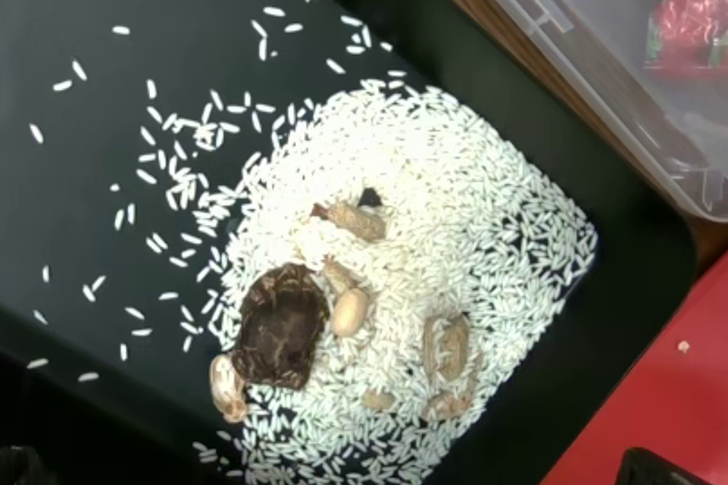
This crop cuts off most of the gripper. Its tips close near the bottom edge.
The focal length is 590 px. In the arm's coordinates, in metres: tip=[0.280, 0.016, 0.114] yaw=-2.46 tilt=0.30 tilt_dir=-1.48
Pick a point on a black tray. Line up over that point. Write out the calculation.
Black tray: at (110, 430)
Spot straight below the gripper: (279, 316)
Gap right in the picture ≈ -0.060 m
Gap up in the picture ≈ -0.047 m
Picture right, in the arm's axes = (cos(yaw), sin(yaw)) = (cos(-2.46), sin(-2.46)) = (-0.777, -0.630)
Picture up, in the arm's axes = (-sin(yaw), cos(yaw)) = (0.630, -0.777)
Move = gap right × picture right + gap up × picture up = -0.060 × (-0.777, -0.630) + (-0.047) × (0.630, -0.777) = (0.017, 0.074) m
Target = tip + move = (0.280, 0.016) + (0.017, 0.074) = (0.297, 0.090) m
Distance to move = √(0.017² + 0.074²) = 0.076 m
Lined up to begin with (within 0.02 m)? 0.076 ≥ 0.02, so no
